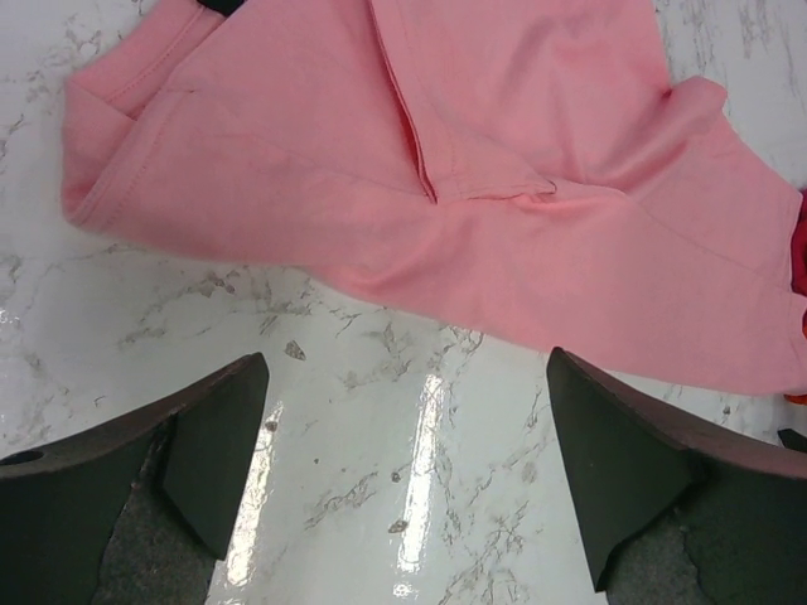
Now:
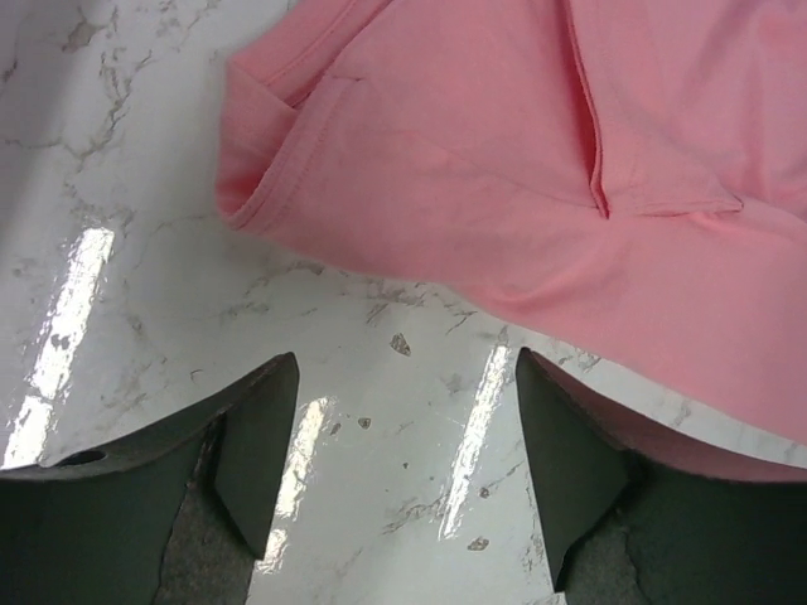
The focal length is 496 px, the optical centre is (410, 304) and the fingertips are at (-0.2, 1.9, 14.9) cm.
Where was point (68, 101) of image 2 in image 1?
out of view
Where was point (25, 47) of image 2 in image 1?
out of view
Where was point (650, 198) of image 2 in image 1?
[472, 184]
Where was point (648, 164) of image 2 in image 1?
[466, 155]
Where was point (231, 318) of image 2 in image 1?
[129, 345]
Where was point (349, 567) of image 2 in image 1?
[276, 567]
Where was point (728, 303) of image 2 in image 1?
[569, 271]
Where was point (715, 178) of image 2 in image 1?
[529, 166]
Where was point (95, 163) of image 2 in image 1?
out of view
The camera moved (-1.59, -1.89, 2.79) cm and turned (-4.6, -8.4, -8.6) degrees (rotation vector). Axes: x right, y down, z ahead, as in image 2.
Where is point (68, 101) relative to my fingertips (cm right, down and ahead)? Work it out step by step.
Same point in image 1: out of view, so can't triangulate
Depth by eye ≈ 14.3 cm
Right of the camera ≈ -10.0 cm
Down from the camera ≈ -6.0 cm
Offset = (right, down, depth) - fingertips = (-10.0, -6.0, 14.3) - (-0.2, 1.9, 14.9) = (-9.8, -7.9, -0.6) cm
Between the fingers? no
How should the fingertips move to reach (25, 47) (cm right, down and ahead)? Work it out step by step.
Same point in image 1: out of view, so can't triangulate
Depth by eye ≈ 13.8 cm
Right of the camera ≈ -10.8 cm
Down from the camera ≈ -7.3 cm
Offset = (right, down, depth) - fingertips = (-10.8, -7.3, 13.8) - (-0.2, 1.9, 14.9) = (-10.6, -9.2, -1.1) cm
Between the fingers? no
